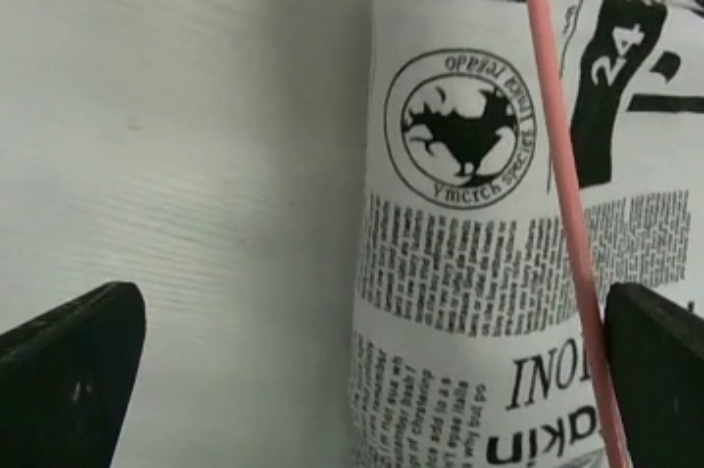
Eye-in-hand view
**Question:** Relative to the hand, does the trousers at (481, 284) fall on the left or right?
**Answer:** right

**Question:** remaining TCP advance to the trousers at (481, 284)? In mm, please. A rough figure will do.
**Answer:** about 48 mm

